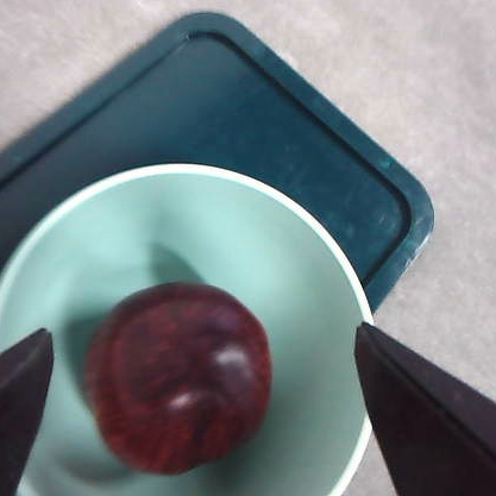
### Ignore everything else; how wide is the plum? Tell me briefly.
Probably around 0.060 metres.

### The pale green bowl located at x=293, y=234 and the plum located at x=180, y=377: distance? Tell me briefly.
My estimate is 0.067 metres.

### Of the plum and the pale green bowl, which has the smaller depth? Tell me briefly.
The nearer one is the plum.

